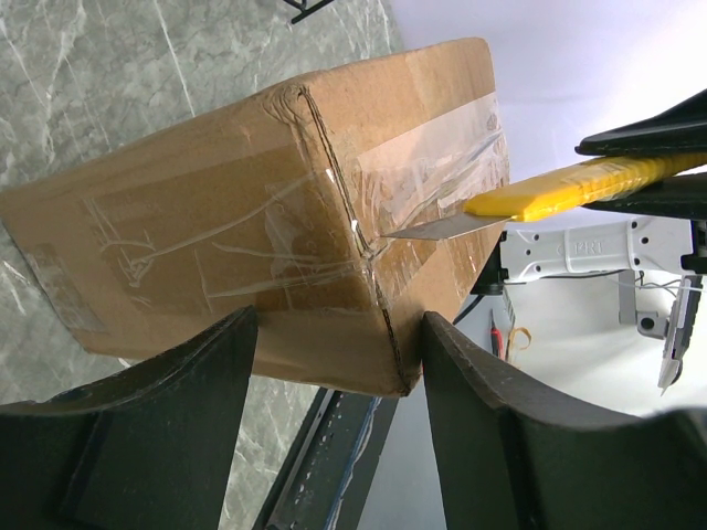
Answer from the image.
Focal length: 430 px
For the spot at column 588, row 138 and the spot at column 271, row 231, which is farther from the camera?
The spot at column 588, row 138.
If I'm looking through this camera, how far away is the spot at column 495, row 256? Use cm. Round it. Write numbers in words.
Fifty-three centimetres.
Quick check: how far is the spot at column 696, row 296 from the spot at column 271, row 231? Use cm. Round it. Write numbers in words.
Eighty centimetres.
